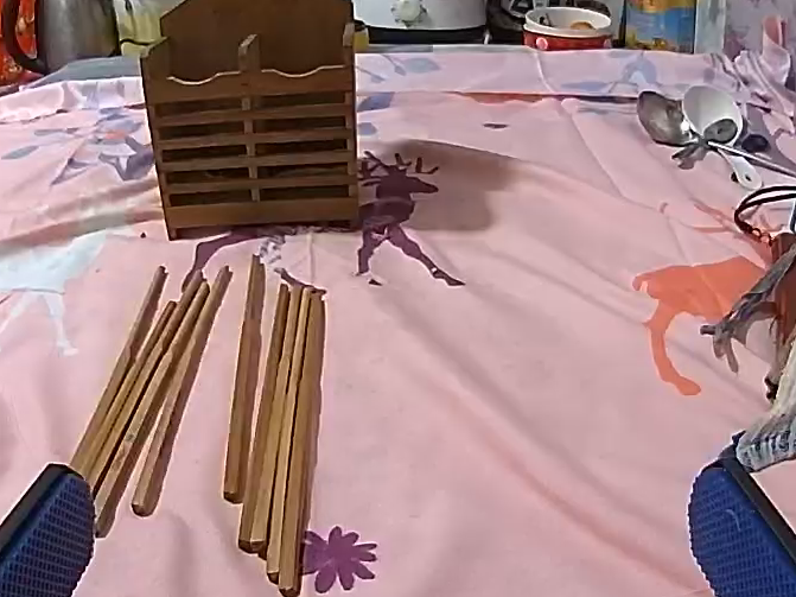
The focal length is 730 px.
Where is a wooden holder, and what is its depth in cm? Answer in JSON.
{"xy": [248, 78], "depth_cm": 47.0}
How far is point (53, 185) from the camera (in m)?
0.604
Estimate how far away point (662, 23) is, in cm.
90.1
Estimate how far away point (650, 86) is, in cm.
80.9
